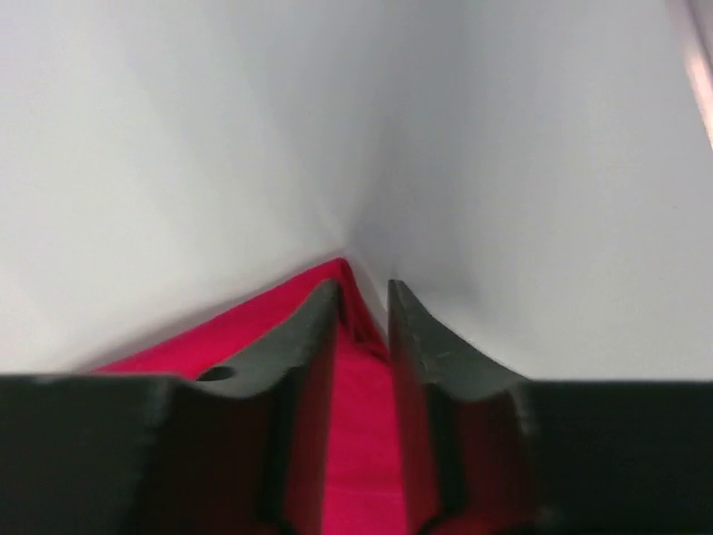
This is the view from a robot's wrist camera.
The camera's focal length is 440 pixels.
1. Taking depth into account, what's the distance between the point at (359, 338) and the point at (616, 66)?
0.128 m
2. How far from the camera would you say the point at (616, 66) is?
0.119 m
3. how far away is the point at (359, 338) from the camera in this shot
0.168 m
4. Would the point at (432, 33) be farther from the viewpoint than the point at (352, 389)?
no
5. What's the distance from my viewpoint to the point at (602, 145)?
0.127 m
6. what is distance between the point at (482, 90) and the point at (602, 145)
0.041 m
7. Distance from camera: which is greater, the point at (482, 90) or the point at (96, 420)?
the point at (482, 90)
